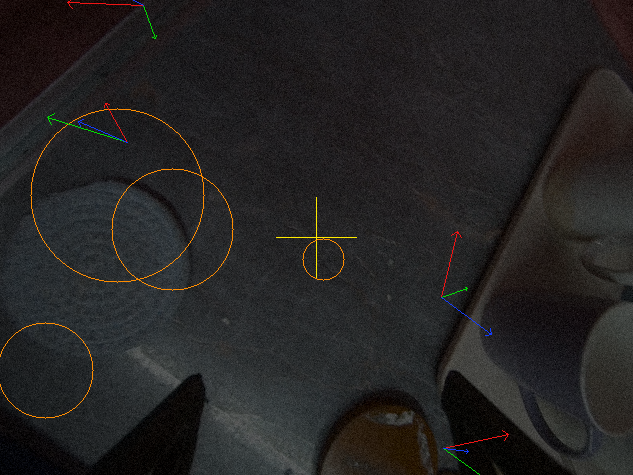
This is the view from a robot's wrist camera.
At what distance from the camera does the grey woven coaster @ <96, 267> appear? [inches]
6.9 inches
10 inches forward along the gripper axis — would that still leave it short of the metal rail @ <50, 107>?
no
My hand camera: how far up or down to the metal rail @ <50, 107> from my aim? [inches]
3.1 inches up
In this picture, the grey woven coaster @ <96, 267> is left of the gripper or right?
left
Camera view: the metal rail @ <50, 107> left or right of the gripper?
left
